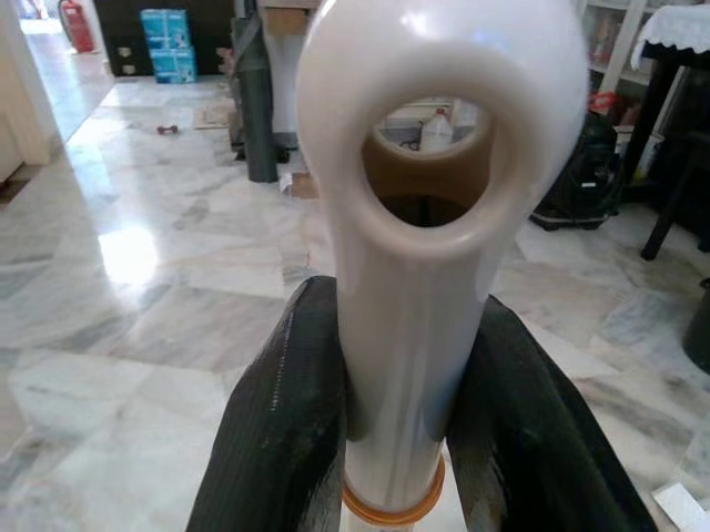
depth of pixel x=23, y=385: 39.1 inches
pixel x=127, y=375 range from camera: 40.6 inches
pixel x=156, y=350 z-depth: 43.1 inches
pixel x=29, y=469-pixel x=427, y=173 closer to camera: pixel x=427, y=173
